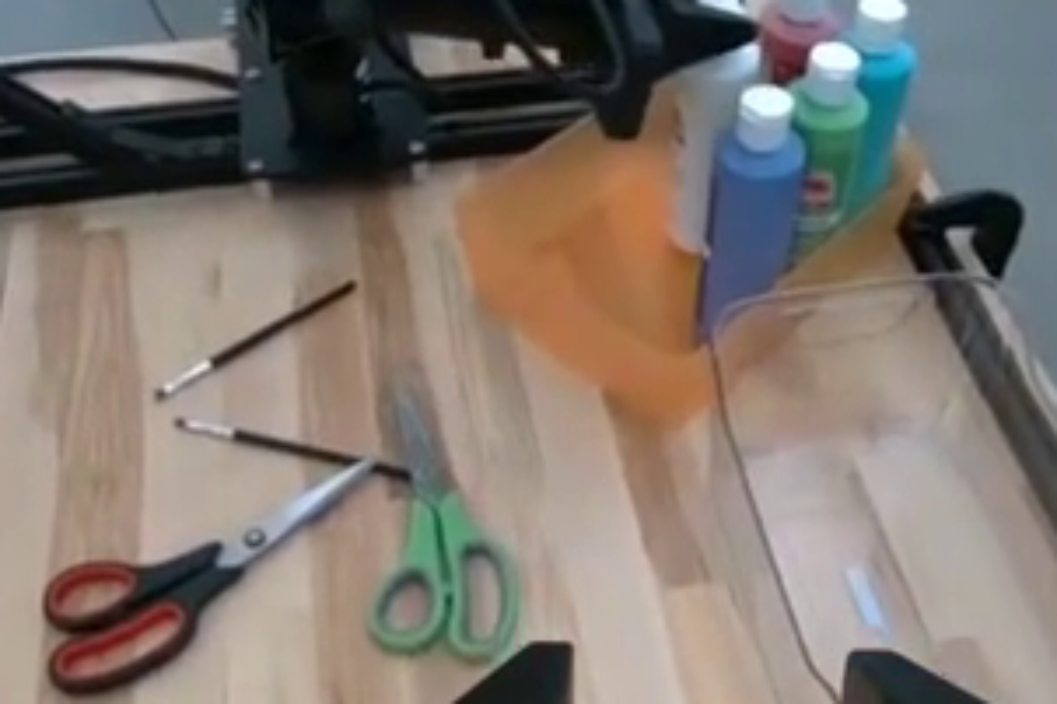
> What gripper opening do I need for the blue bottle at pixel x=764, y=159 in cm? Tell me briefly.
About 4.7 cm.
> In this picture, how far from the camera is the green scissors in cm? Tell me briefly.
It's 59.9 cm away.
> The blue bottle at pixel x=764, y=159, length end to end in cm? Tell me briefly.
It's about 11.8 cm long.
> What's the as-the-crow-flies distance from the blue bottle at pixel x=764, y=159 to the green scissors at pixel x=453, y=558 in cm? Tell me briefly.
About 26.5 cm.
